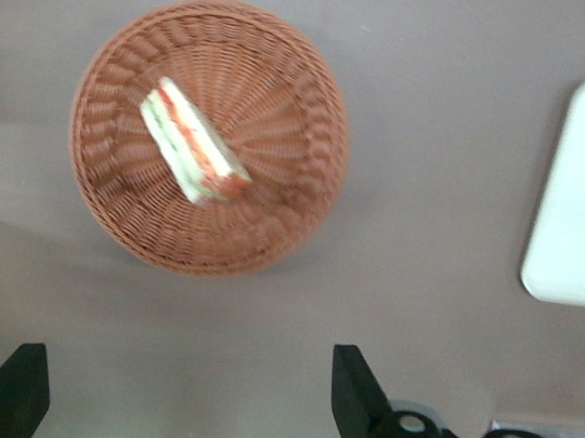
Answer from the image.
1. Which is longer in reality, the sandwich or the round reddish-brown wicker basket seen at column 296, row 209?
the round reddish-brown wicker basket
2. Look at the sandwich: is the round reddish-brown wicker basket seen at column 296, row 209 to its left or its right in the photo?
right
3. right or left: where does the sandwich have to go to get to the flat cream tray seen at column 584, row 192?
right
4. For moving the sandwich to the round reddish-brown wicker basket seen at column 296, row 209, state the direction in the image: up or down.
down
